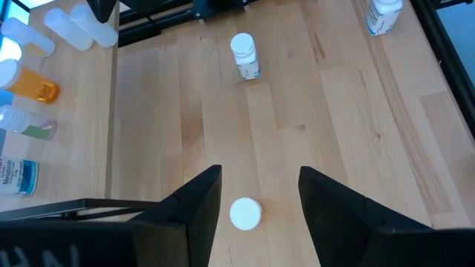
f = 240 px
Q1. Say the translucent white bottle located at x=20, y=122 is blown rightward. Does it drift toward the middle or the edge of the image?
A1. the middle

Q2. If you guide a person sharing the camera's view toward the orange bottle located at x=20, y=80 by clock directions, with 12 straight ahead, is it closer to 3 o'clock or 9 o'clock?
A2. 9 o'clock

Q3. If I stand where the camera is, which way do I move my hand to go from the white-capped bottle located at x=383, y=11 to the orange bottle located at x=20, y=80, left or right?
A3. left

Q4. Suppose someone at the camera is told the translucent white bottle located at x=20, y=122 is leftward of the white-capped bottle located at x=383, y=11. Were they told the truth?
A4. yes

